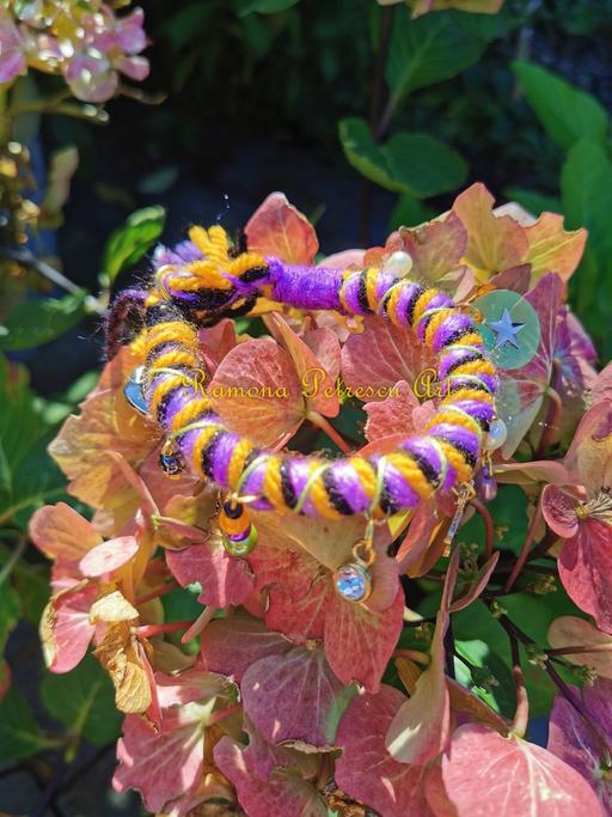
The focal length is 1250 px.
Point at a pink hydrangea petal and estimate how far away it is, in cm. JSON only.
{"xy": [423, 712], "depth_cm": 21.8}
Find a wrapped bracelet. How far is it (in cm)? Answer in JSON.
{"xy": [291, 470], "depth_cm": 21.2}
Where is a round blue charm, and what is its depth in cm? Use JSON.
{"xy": [508, 328], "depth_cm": 24.7}
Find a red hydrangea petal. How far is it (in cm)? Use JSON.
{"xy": [295, 697], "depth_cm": 22.7}
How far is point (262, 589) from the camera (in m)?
0.232
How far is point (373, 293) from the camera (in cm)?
25.0
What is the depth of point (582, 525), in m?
0.235
